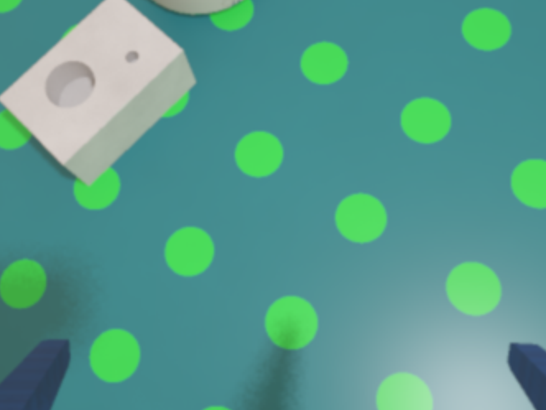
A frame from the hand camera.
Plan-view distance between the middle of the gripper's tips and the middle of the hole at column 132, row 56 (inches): 6 inches
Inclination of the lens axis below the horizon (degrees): 75°
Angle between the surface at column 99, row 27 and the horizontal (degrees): 0°
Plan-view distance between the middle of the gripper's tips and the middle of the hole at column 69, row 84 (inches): 6 inches
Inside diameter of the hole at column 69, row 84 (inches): 1 inch
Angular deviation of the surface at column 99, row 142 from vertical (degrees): 1°
